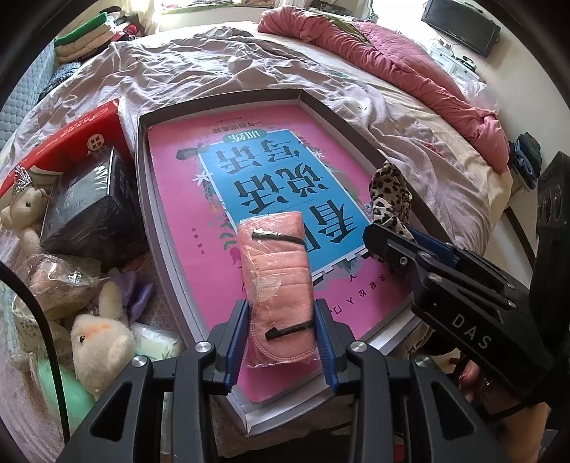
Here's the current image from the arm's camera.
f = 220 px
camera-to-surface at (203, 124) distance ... 8.4 inches
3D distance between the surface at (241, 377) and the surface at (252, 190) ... 5.7 inches
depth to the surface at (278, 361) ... 3.9 inches
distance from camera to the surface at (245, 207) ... 6.8 inches
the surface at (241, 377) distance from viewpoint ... 4.4 inches
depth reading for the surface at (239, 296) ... 5.5 inches
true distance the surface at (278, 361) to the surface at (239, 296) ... 2.2 inches
